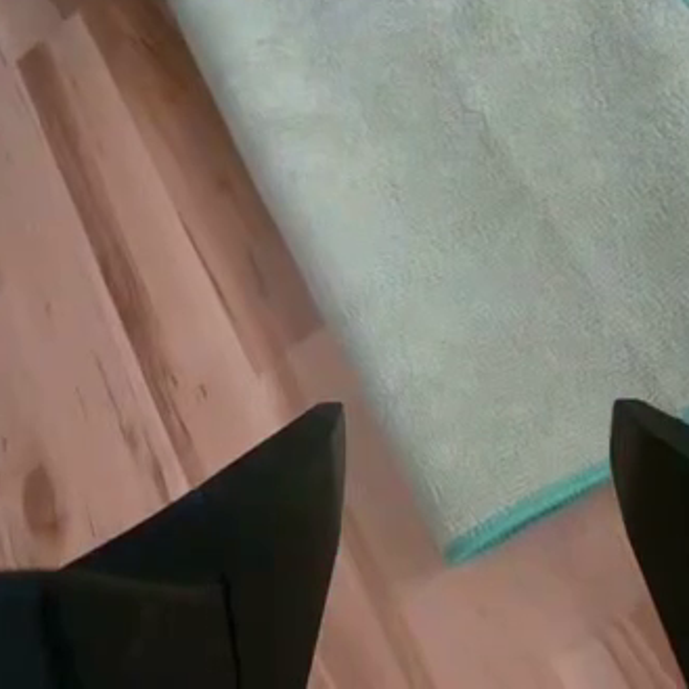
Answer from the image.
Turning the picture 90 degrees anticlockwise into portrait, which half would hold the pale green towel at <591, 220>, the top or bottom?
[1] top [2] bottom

1

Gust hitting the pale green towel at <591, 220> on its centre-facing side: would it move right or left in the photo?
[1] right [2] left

1

